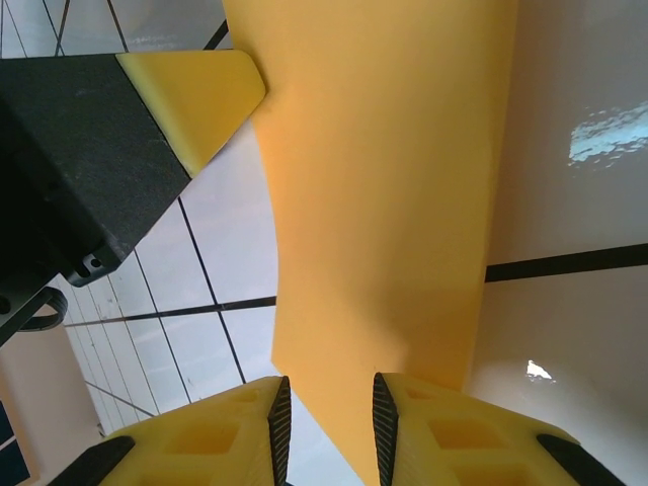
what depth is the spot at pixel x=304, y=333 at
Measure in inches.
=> approx. 6 inches
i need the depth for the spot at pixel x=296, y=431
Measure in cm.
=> approx. 19 centimeters
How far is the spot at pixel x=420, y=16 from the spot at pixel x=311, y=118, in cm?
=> approx. 4 centimeters
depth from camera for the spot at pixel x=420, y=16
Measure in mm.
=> approx. 87 millimeters
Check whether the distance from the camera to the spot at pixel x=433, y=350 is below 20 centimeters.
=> yes
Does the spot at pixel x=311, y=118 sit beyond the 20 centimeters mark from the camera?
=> no
